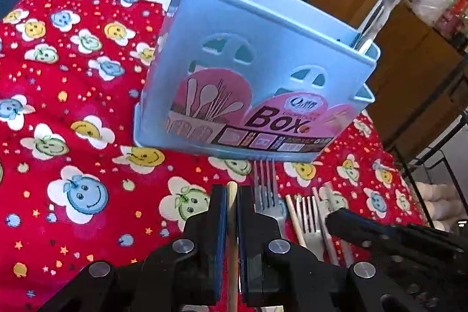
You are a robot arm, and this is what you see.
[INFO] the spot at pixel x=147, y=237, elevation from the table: 0.0 inches
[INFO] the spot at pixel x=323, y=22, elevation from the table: 5.0 inches
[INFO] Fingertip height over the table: 2.6 inches
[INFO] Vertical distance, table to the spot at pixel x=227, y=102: 2.6 inches
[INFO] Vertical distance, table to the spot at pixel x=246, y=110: 2.5 inches
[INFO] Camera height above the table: 6.7 inches
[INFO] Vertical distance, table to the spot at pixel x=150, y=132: 0.6 inches
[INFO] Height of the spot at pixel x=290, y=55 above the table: 4.4 inches
